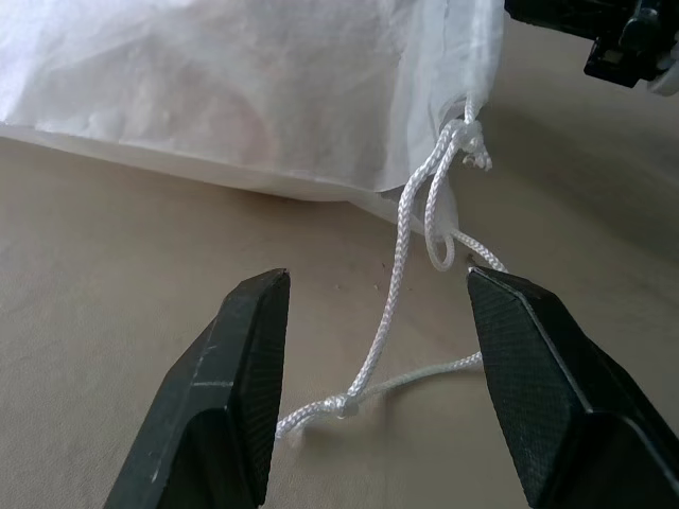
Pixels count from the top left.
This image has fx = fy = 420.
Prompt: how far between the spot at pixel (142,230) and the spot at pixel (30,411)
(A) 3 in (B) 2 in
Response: A

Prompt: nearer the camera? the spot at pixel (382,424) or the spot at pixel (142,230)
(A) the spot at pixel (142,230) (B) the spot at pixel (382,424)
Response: B

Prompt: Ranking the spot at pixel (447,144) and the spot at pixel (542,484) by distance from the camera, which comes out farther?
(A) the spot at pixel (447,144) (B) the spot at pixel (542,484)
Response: A

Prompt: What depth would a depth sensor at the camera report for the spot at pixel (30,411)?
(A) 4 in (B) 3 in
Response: A

